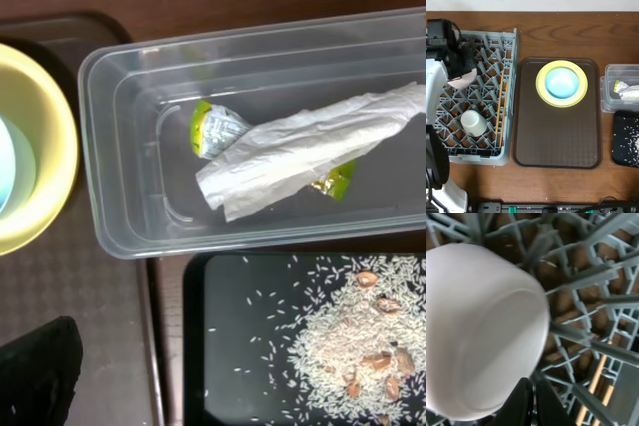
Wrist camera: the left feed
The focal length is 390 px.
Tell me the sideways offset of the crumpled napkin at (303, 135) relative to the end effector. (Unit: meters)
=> Approximately 0.028 meters right.
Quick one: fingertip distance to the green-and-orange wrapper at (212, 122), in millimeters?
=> Something like 244 millimeters.
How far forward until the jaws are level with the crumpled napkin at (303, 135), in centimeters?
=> 22.4 centimeters or so.
